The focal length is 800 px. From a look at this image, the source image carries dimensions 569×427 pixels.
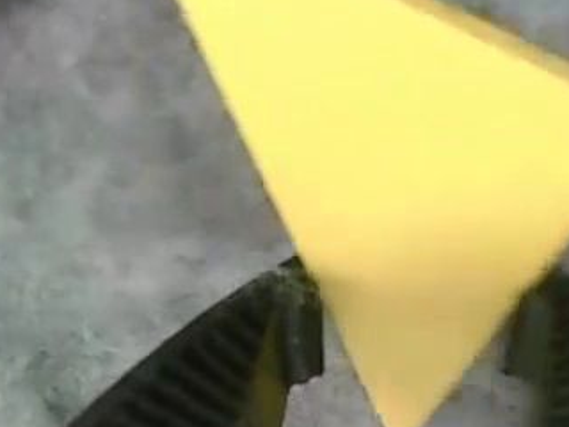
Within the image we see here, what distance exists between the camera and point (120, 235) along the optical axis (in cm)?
12.3

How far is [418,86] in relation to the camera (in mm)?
98

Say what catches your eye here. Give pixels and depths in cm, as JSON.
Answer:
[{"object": "yellow triangle", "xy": [395, 166], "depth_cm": 10.5}]

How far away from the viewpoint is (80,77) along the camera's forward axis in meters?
0.110

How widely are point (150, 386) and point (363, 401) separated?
0.044 metres

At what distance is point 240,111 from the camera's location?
10.5cm

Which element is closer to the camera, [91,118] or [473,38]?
[473,38]

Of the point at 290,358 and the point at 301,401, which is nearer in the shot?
the point at 290,358

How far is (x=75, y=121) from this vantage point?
114mm

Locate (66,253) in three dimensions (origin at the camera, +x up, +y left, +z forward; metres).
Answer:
(-0.006, 0.032, 0.126)

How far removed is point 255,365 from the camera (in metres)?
0.103

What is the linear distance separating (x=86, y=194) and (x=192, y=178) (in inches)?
0.64

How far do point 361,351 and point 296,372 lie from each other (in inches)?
0.45

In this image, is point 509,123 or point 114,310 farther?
point 114,310

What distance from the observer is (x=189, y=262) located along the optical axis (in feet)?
0.402

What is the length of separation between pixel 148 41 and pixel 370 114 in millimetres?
30

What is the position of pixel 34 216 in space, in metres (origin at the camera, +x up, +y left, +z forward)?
(0.000, 0.036, 0.124)

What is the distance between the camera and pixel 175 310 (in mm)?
128
